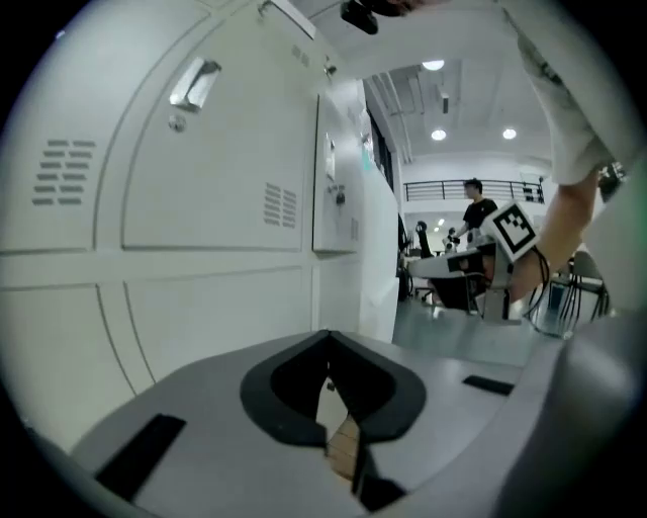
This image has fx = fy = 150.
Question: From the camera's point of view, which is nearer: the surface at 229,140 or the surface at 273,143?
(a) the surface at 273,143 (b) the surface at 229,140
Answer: (b) the surface at 229,140

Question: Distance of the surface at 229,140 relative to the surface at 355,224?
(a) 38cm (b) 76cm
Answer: (a) 38cm

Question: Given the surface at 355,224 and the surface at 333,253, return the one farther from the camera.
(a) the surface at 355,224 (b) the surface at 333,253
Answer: (a) the surface at 355,224

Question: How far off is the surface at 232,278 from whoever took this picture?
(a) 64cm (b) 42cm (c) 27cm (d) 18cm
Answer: (d) 18cm

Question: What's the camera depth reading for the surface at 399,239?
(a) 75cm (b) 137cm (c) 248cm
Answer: (c) 248cm

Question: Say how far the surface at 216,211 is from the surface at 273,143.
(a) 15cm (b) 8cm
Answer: (a) 15cm

